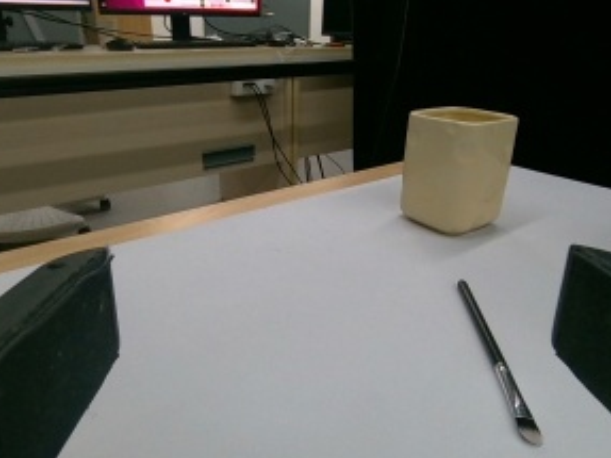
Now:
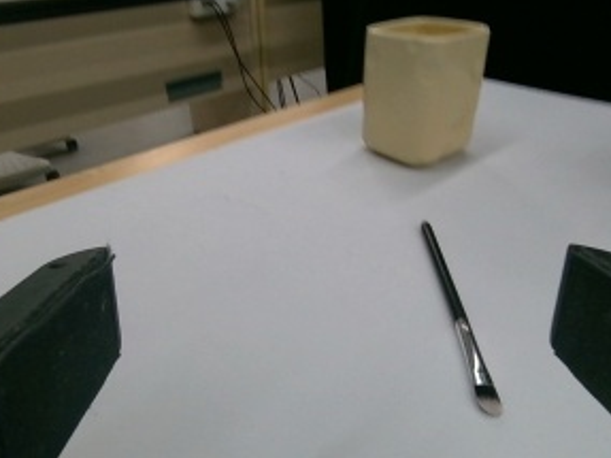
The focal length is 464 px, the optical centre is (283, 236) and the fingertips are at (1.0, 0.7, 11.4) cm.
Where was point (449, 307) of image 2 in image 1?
[487, 352]
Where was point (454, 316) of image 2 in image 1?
[493, 360]
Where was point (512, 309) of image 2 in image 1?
[546, 358]
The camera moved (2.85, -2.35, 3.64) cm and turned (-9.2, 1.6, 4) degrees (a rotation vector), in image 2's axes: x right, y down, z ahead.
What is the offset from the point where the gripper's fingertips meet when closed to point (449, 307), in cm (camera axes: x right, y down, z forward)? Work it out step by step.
In image 1: (487, 352)
Lens distortion: small
Without the rotation = (487, 352) rotated by (9.2, -1.6, -4) degrees = (472, 261)
Disparity in y = 261 - 307 = -46 px
Pixels from centre = 261 - 236 = 25 px
Depth = (focal length * move down - pixels from centre * move ahead) / disparity = (464 * (-2.35) - 25 * 3.64) / (-46) = (-1090.4 - 91) / (-46) = -1181.4 / (-46) = 25.7 cm
Right of the camera = (x - centre x) * depth / focal length = (449 - 283) * 25.7 / 464 = 9.2 cm
Down from the camera = (y - centre y) * depth / focal length = (307 - 236) * 25.7 / 464 = 3.9 cm
From the fingertips = (right, down, depth) - fingertips = (9.2, 3.9, 25.7) - (1.0, 0.7, 11.4) = (8.2, 3.2, 14.3) cm
Would closing now pinch that exact spot? no
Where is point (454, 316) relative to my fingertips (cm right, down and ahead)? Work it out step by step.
In image 1: (493, 360)
Lens distortion: small
Without the rotation = (493, 360) rotated by (9.2, -1.6, -4) degrees = (478, 268)
Disparity in y = 268 - 316 = -48 px
Pixels from centre = 268 - 236 = 32 px
Depth = (focal length * move down - pixels from centre * move ahead) / disparity = (464 * (-2.35) - 32 * 3.64) / (-48) = (-1090.4 - 116.48) / (-48) = -1206.88 / (-48) = 25.1 cm
Right of the camera = (x - centre x) * depth / focal length = (454 - 283) * 25.1 / 464 = 9.3 cm
Down from the camera = (y - centre y) * depth / focal length = (316 - 236) * 25.1 / 464 = 4.3 cm
From the fingertips = (right, down, depth) - fingertips = (9.3, 4.3, 25.1) - (1.0, 0.7, 11.4) = (8.3, 3.6, 13.7) cm
Would closing now pinch that exact spot? no
